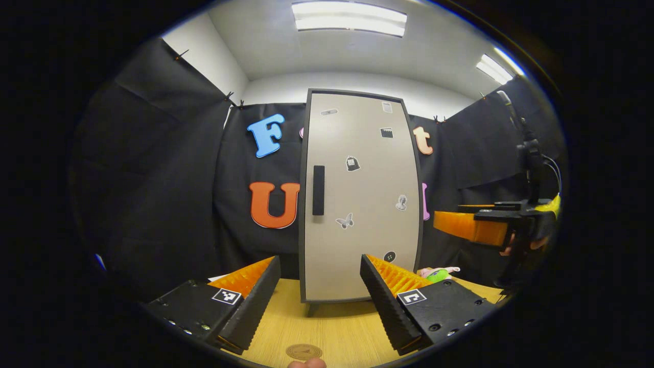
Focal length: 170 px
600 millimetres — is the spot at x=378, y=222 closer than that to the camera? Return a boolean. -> True
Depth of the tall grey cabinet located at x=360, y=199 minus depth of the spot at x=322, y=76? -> Approx. -1239 millimetres.
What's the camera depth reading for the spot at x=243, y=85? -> Approx. 1641 millimetres.
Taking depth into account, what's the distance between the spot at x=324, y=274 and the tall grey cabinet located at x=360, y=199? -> Approx. 267 millimetres.
